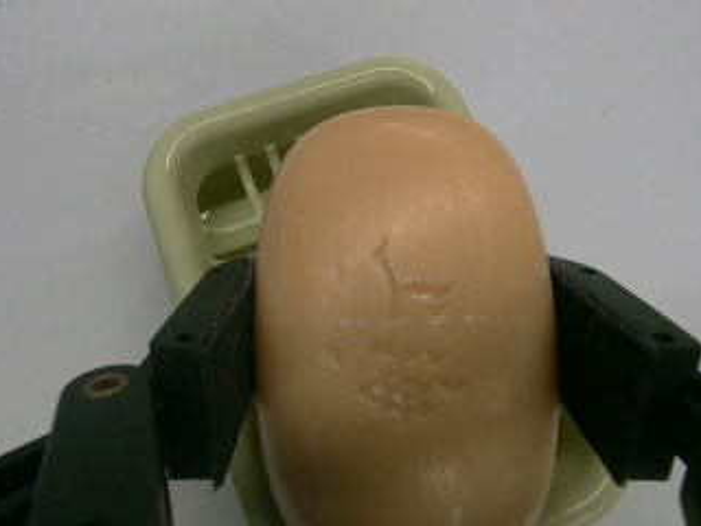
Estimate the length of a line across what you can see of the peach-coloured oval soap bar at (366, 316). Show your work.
Physical span ~ 5.1 cm
Endpoints: (257, 316), (553, 316)
Span in the image = 553 - 257 = 296 px
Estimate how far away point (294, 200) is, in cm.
8.3
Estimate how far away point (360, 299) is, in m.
0.07
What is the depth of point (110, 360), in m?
0.13
